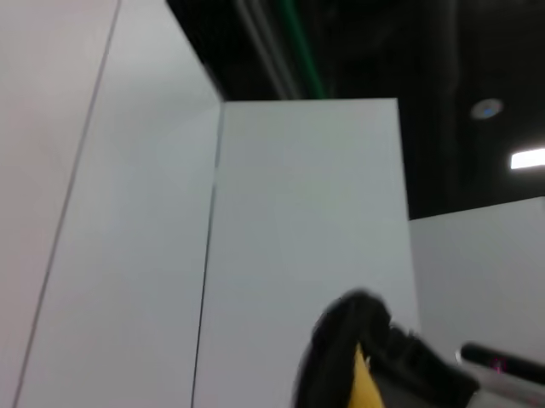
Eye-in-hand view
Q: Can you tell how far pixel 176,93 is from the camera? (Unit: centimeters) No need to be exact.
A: 95 centimeters
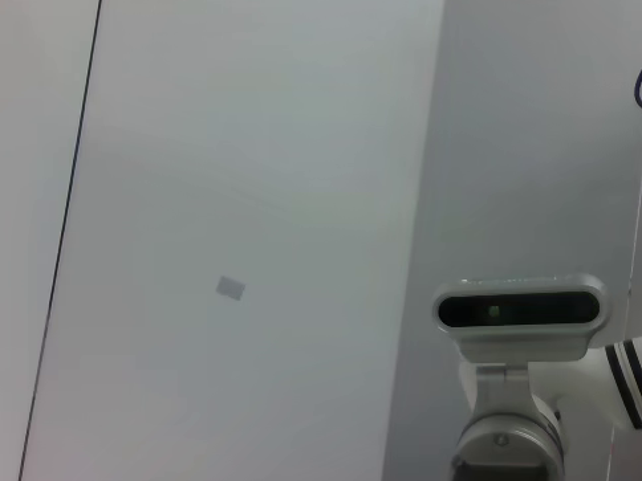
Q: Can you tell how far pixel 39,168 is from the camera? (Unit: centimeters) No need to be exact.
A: 85 centimeters
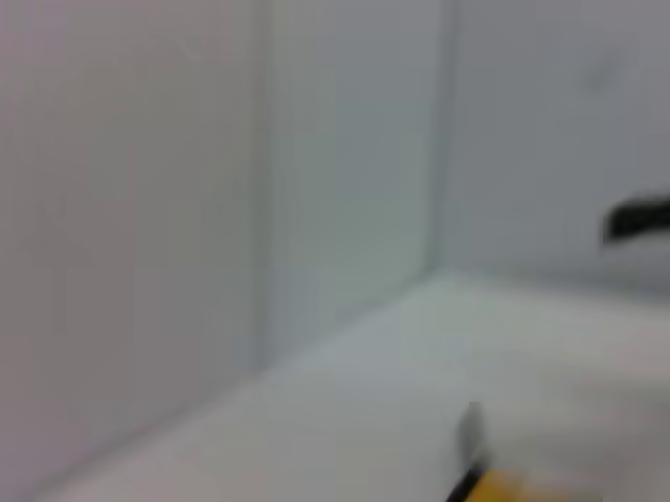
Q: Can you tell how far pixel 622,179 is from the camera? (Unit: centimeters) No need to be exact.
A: 84 centimeters
